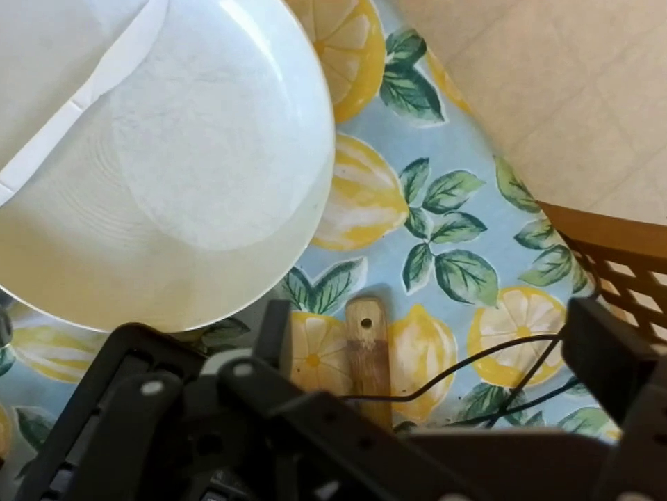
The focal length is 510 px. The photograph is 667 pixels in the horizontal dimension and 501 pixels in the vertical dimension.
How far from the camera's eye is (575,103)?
1.091 m

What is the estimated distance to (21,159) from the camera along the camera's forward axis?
10.81 inches

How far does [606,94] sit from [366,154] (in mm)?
1005

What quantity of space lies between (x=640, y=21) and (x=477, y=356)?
1.061 m

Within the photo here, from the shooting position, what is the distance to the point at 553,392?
0.363 meters

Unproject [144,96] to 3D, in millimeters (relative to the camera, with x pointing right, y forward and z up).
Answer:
(-105, 284, 86)

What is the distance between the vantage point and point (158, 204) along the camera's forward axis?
301 millimetres

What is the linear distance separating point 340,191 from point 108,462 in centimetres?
24.5

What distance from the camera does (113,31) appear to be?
0.895 ft

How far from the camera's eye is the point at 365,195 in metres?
0.318

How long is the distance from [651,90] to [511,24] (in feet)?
1.156

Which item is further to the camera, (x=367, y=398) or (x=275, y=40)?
(x=367, y=398)

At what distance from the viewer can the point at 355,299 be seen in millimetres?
334

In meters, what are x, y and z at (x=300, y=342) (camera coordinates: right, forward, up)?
(-0.022, 0.336, -0.060)

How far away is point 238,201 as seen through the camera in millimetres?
303

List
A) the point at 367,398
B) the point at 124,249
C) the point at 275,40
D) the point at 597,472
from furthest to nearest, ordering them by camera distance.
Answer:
the point at 367,398, the point at 124,249, the point at 275,40, the point at 597,472

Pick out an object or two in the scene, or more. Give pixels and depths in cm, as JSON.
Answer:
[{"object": "white plate", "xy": [220, 174], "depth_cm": 29.9}, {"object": "wooden spoon", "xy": [369, 355], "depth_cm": 33.8}, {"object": "chair", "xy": [659, 232], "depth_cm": 45.7}]

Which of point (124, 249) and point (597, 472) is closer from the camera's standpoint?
point (597, 472)
